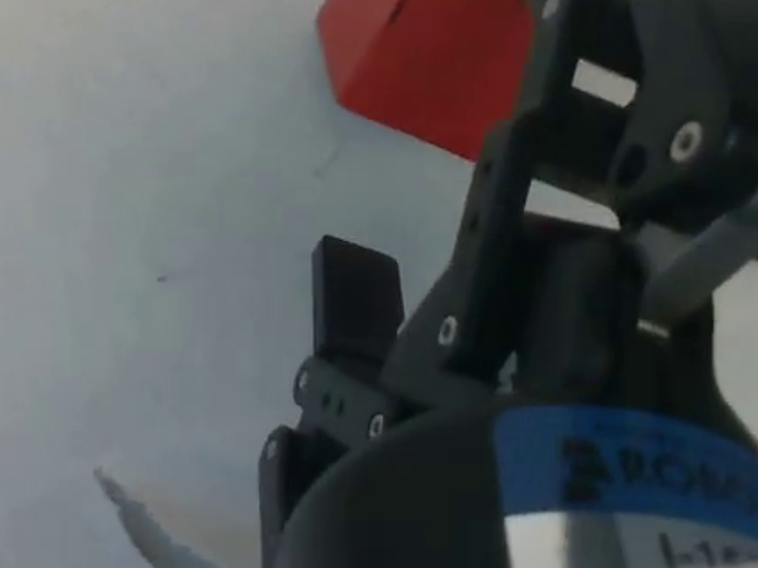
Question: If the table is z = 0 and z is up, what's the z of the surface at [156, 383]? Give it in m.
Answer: 0.000 m.

